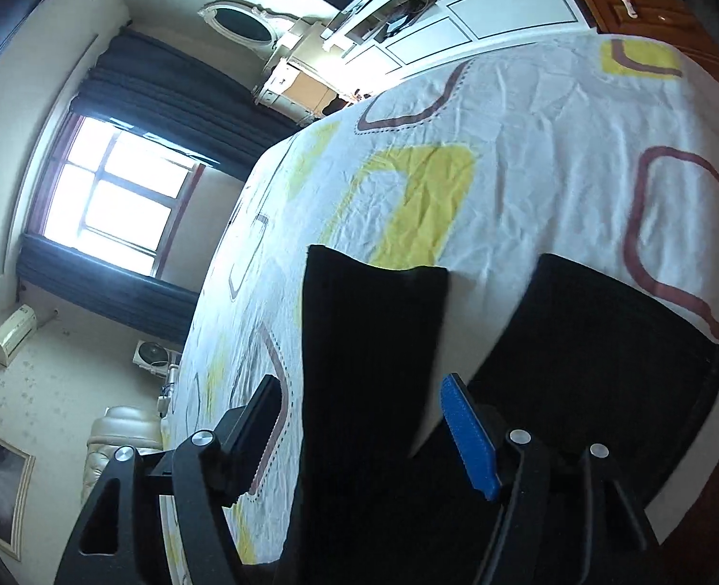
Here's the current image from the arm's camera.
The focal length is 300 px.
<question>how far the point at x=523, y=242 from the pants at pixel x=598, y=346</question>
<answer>3 inches</answer>
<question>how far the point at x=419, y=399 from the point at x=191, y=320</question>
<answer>130 inches</answer>
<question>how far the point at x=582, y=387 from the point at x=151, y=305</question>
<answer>134 inches</answer>
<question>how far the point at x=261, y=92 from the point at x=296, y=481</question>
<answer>116 inches</answer>
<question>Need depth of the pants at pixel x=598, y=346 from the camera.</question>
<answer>4 inches</answer>
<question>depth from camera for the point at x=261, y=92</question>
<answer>85 inches</answer>
